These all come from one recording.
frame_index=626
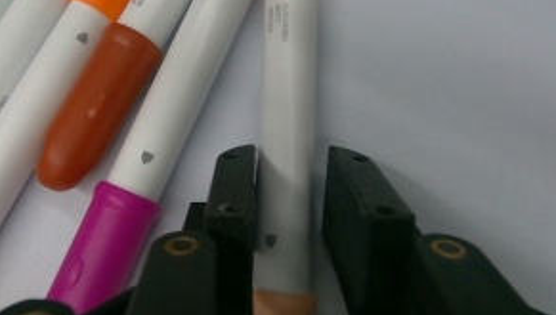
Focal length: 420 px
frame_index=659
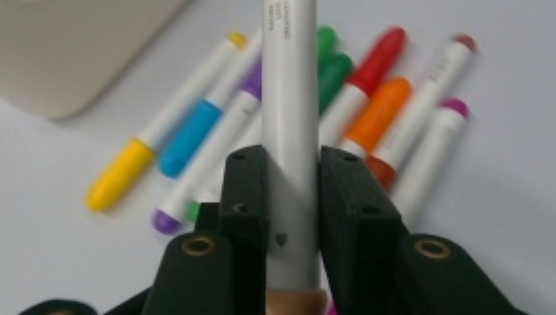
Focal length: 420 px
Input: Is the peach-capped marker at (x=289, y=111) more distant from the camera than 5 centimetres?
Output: Yes.
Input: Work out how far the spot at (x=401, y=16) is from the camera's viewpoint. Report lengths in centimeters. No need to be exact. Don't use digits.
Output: Twenty-six centimetres.
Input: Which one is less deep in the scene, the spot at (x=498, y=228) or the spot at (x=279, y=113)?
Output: The spot at (x=279, y=113).
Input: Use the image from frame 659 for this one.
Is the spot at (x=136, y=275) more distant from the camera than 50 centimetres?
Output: No.
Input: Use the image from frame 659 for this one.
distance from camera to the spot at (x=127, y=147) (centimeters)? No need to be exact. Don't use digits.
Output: Twenty-three centimetres.
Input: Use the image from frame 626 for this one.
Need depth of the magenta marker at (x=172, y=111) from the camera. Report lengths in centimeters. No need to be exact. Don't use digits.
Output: Eleven centimetres.
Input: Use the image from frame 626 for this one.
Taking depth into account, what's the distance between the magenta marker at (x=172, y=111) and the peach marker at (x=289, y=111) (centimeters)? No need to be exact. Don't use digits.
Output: Four centimetres.
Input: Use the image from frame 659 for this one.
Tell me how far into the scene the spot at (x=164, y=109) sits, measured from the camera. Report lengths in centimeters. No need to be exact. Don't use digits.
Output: Twenty-four centimetres.
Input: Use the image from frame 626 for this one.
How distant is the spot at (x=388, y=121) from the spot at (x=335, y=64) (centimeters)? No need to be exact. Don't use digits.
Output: Two centimetres.
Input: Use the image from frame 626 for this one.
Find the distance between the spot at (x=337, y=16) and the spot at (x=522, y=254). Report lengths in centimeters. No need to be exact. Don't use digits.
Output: Eight centimetres.
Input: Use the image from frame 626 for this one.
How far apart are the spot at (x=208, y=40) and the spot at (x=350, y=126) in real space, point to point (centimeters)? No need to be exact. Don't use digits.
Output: Five centimetres.
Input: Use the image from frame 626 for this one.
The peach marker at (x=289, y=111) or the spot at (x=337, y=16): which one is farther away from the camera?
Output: The spot at (x=337, y=16).
